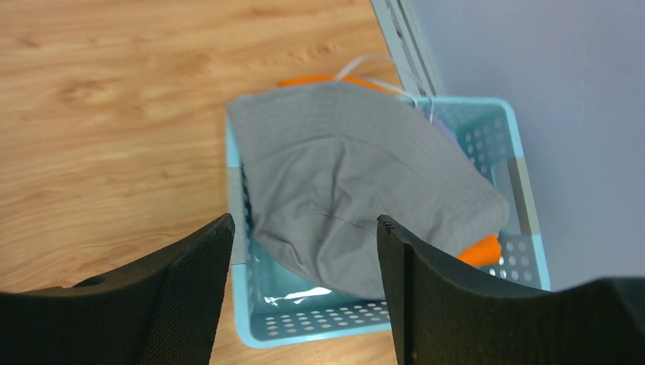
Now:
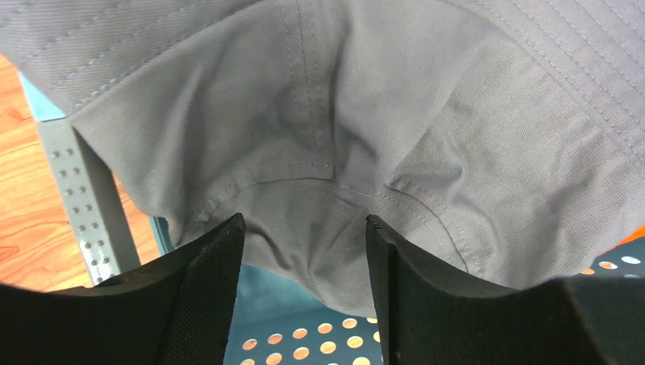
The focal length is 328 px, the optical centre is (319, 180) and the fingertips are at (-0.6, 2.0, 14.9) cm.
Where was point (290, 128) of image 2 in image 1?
[314, 188]
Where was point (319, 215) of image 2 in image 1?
[321, 234]
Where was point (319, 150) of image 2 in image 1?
[324, 201]
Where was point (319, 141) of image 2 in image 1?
[325, 197]
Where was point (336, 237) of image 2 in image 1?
[329, 246]
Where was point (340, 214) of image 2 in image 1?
[332, 233]
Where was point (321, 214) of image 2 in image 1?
[322, 234]
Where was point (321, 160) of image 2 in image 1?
[325, 205]
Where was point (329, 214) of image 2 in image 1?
[326, 233]
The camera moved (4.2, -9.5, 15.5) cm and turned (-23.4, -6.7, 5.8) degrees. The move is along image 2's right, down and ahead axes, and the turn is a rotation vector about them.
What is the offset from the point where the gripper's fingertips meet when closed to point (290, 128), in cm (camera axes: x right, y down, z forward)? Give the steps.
Same point in image 1: (314, 188)
Lens distortion: small
Corrected for the turn = (314, 188) rotated by (23.4, 6.7, -5.8) degrees = (348, 46)
Parallax in y = 46 − 128 = -82 px
Pixels from centre = 46 − 180 = -134 px
Depth = (focal length × move down − pixels from centre × move ahead) / parallax = (328 × (-9.5) − (-134) × 15.5) / (-82) = (-3116 − (-2077)) / (-82) = -1039 / (-82) = 12.7 cm
Right of the camera = (x − centre x) × depth / focal length = (290 − 319) × 12.7 / 328 = -1.1 cm
Down from the camera = (y − centre y) × depth / focal length = (128 − 180) × 12.7 / 328 = -2.0 cm
Offset = (right, down, depth) − fingertips = (-1.1, -2.0, 12.7) − (-0.6, 2.0, 14.9) = (-0.5, -4.0, -2.2) cm
Is that point where the fingertips would close? no
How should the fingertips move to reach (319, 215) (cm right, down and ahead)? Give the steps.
Same point in image 1: (321, 234)
Lens distortion: small
Corrected for the turn = (321, 234) rotated by (23.4, 6.7, -5.8) degrees = (359, 95)
Parallax in y = 95 − 215 = -120 px
Pixels from centre = 95 − 180 = -85 px
Depth = (focal length × move down − pixels from centre × move ahead) / parallax = (328 × (-9.5) − (-85) × 15.5) / (-120) = (-3116 − (-1317.5)) / (-120) = -1798.5 / (-120) = 15.0 cm
Right of the camera = (x − centre x) × depth / focal length = (319 − 319) × 15.0 / 328 = 0.0 cm
Down from the camera = (y − centre y) × depth / focal length = (215 − 180) × 15.0 / 328 = 1.6 cm
Offset = (right, down, depth) − fingertips = (0.0, 1.6, 15.0) − (-0.6, 2.0, 14.9) = (0.6, -0.4, 0.1) cm
Is that point where the fingertips would close? yes
